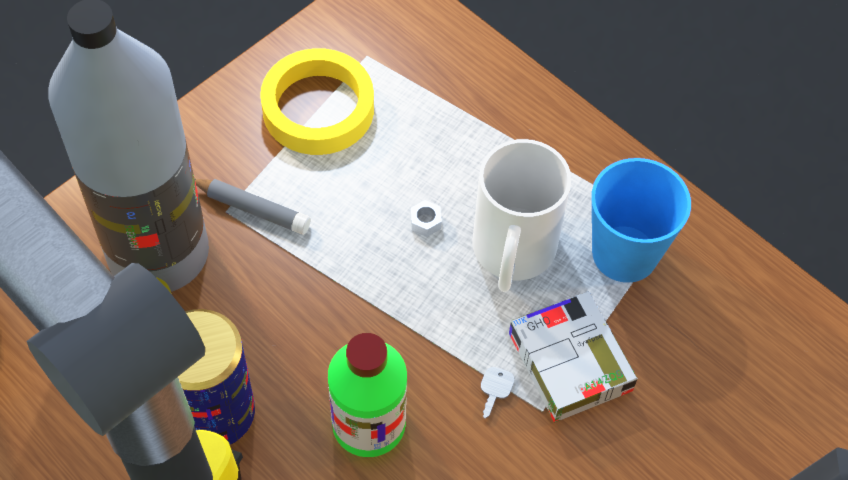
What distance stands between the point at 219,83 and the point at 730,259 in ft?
1.61

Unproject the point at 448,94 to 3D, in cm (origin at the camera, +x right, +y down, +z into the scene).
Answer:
(2.3, -13.5, 126.9)

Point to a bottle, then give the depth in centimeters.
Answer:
[368, 396], 100.1 centimeters

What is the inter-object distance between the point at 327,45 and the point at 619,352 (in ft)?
1.37

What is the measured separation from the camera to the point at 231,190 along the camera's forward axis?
3.898ft

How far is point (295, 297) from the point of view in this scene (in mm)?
1158

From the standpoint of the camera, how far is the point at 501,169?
114.2 centimetres

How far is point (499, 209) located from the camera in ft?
3.55

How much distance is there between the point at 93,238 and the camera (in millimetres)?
1182

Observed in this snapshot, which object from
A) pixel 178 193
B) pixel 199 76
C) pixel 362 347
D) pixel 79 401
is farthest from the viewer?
pixel 199 76

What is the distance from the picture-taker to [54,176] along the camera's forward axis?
208.7 cm

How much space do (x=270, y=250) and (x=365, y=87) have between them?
178 millimetres

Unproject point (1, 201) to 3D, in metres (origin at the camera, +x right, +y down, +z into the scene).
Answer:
(-0.203, -0.018, 0.655)

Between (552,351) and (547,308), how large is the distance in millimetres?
39

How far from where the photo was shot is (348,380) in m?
1.00

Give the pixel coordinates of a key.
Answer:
(496, 386)

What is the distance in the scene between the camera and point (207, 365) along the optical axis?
0.99m

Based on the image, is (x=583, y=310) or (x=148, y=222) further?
(x=583, y=310)

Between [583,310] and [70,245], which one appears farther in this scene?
[583,310]
